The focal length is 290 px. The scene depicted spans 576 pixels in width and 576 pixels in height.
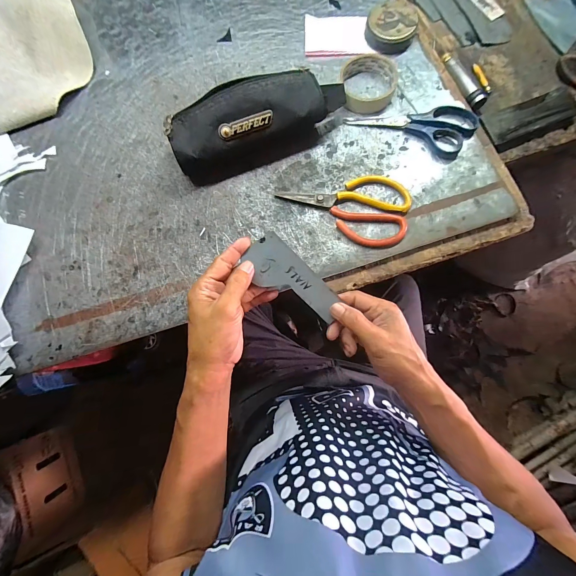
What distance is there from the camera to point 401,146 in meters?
0.417

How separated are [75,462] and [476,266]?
180.9 centimetres

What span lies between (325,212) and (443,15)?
0.427 m

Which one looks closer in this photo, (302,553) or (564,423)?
(302,553)

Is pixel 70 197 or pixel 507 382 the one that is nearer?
pixel 70 197

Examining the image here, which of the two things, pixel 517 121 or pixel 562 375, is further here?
pixel 562 375

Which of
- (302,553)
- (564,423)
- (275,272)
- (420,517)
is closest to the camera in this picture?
(302,553)

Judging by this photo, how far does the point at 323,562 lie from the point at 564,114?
2.113 feet

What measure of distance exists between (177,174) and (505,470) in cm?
55.5

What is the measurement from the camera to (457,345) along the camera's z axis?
1.214 m

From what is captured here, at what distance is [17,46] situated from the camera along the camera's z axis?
45.8cm

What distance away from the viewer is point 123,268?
403 mm

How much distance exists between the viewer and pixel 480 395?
3.785 feet

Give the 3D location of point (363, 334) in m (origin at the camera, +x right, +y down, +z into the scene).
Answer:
(0.082, 0.051, 0.311)

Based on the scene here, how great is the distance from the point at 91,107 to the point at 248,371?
530 millimetres

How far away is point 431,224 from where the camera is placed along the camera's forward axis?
0.383m

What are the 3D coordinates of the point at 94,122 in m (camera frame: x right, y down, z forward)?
(-0.305, -0.261, 0.451)

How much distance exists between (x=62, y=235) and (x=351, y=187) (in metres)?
0.424

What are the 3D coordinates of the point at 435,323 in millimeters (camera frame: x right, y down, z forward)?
(633, 151, 1222)

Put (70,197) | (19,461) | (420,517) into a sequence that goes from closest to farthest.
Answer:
1. (420,517)
2. (70,197)
3. (19,461)

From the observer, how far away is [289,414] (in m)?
0.398

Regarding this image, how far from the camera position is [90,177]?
43.2cm

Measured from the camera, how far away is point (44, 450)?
1054mm
